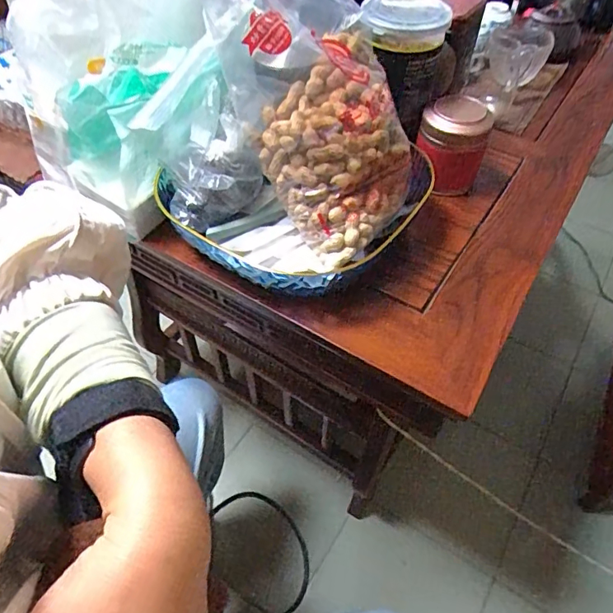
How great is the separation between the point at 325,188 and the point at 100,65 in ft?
0.78

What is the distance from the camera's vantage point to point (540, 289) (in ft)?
4.76

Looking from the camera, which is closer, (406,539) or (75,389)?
(75,389)

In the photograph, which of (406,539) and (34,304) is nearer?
(34,304)

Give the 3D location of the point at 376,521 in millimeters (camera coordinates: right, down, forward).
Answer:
(148, 456, 1043)

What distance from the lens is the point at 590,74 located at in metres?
0.78

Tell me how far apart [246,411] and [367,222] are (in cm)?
83.6

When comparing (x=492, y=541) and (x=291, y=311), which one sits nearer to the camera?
(x=291, y=311)

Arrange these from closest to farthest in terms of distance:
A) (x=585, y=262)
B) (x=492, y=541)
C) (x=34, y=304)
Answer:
(x=34, y=304) < (x=492, y=541) < (x=585, y=262)

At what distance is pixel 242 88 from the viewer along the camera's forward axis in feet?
1.25

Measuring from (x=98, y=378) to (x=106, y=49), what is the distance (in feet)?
1.04

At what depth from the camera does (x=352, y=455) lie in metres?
1.04

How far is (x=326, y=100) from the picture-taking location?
402 millimetres

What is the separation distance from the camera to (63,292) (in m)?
0.29

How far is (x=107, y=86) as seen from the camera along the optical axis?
40.3 centimetres

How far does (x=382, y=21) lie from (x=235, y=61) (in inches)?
6.80

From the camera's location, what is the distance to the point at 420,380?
1.277 feet

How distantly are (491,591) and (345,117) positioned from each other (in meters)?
0.98

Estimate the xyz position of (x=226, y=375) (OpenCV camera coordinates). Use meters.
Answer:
(-0.180, 0.156, 1.109)

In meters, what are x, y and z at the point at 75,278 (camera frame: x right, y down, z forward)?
(-0.143, -0.018, 0.303)

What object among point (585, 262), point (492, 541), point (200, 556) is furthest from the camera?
point (585, 262)

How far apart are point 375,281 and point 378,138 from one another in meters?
0.13

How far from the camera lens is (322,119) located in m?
0.39
